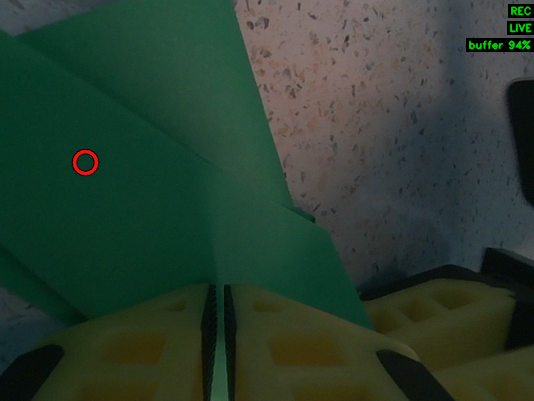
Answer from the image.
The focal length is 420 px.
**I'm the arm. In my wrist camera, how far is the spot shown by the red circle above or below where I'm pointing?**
up by 3.8 cm

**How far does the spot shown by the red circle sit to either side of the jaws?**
left by 2.4 cm

